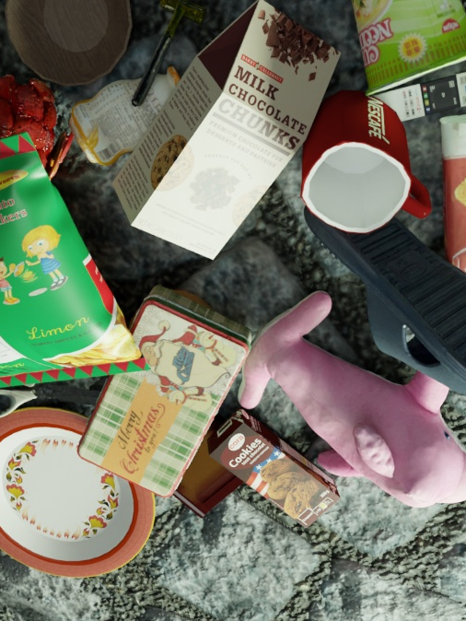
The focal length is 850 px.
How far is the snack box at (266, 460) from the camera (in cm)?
88.2
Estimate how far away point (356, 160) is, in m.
0.679
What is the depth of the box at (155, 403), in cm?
85.1
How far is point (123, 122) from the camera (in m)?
0.737
